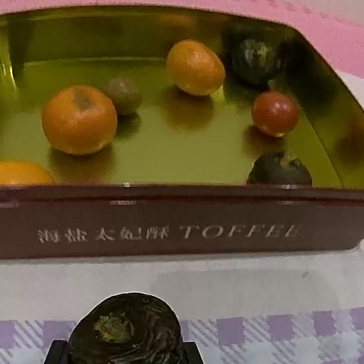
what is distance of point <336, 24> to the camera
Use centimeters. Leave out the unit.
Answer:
43.1
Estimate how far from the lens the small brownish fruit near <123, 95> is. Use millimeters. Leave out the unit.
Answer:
214
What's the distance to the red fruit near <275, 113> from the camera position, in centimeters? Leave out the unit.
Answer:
22.3
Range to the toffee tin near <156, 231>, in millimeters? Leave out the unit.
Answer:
150
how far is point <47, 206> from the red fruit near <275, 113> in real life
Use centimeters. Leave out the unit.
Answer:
15.5
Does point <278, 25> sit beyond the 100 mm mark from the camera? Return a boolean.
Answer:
true
